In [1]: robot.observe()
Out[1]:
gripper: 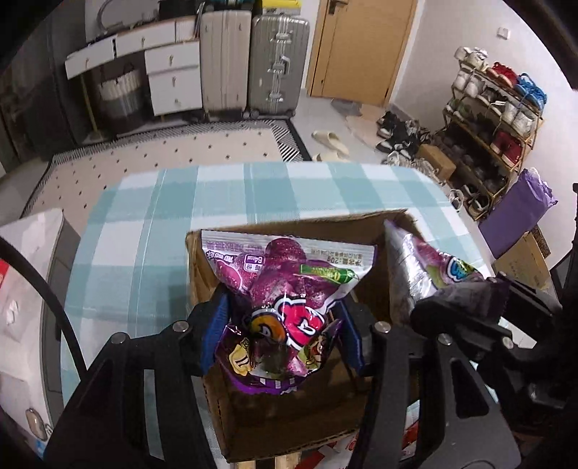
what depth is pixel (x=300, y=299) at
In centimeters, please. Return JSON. {"answer_cm": 9.3}
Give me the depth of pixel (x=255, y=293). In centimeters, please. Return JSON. {"answer_cm": 9.4}
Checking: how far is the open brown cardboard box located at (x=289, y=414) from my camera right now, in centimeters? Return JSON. {"answer_cm": 18.0}
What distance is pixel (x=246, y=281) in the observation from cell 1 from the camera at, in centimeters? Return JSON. {"answer_cm": 9.8}
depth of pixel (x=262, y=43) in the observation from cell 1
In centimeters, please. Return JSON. {"answer_cm": 116.3}
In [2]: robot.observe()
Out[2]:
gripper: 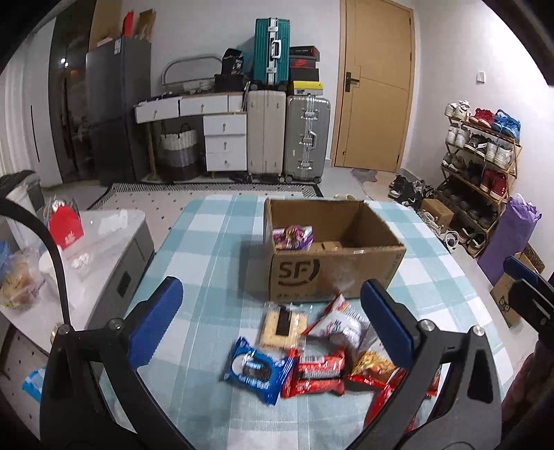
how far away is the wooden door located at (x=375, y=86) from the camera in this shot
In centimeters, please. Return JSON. {"answer_cm": 208.8}
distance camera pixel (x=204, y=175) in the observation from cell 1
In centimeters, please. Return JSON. {"answer_cm": 39.7}
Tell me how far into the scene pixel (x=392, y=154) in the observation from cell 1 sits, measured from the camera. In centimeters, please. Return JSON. {"answer_cm": 153.8}
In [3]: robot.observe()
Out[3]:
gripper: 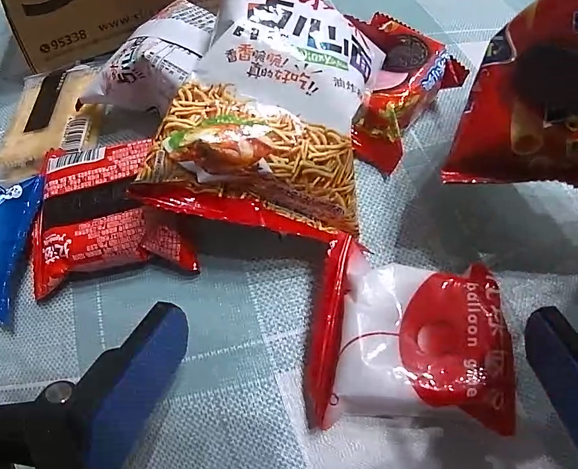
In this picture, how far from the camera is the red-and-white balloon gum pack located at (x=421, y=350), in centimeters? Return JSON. {"answer_cm": 12.6}
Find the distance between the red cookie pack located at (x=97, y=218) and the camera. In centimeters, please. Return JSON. {"answer_cm": 16.2}
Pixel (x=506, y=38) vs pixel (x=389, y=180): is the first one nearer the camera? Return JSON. {"answer": true}
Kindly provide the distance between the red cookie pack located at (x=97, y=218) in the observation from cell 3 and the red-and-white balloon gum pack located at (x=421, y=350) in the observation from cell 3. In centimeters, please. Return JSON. {"answer_cm": 13.8}
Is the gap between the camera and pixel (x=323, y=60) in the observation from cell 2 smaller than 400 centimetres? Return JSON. {"answer": true}
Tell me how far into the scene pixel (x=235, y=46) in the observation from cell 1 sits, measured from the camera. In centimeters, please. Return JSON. {"answer_cm": 115.8}
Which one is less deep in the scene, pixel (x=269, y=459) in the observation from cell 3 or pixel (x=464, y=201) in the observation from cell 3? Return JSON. {"answer": "pixel (x=269, y=459) in the observation from cell 3"}
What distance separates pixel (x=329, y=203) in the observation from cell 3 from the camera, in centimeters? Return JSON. {"answer_cm": 14.5}
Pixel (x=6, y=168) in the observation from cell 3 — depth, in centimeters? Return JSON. {"answer_cm": 18.9}
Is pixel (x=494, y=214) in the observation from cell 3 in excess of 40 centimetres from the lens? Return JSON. {"answer": false}
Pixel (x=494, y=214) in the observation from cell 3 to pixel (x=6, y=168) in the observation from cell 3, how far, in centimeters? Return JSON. {"answer_cm": 26.3}
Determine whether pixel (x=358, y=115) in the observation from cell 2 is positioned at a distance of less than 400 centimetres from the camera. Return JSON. {"answer": true}
